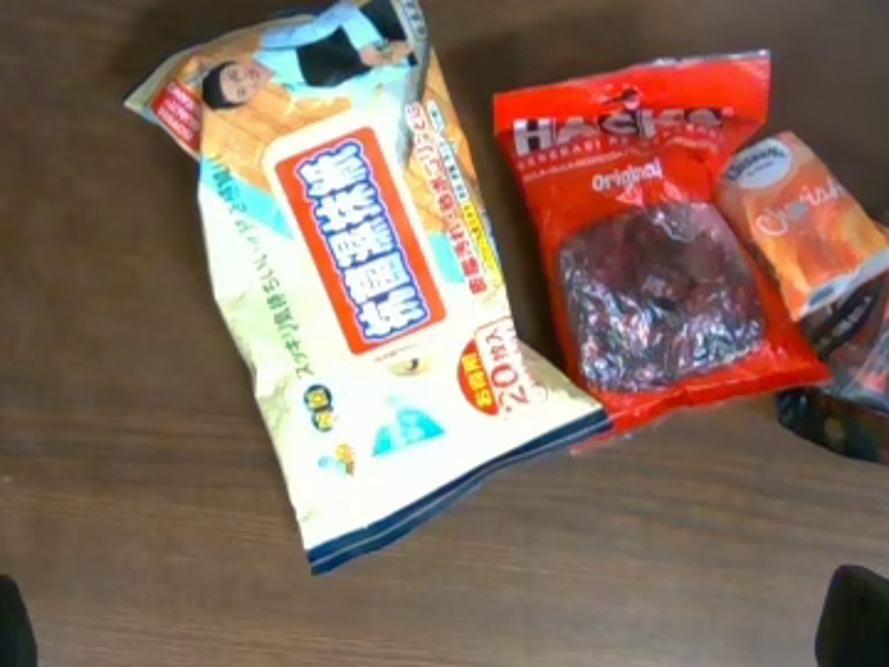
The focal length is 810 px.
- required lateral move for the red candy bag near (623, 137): right
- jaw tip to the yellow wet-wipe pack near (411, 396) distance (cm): 23.4
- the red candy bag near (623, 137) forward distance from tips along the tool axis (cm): 26.6
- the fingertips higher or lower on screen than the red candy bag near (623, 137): lower
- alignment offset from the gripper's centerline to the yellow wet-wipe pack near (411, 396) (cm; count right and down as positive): [-0.8, 9.6]
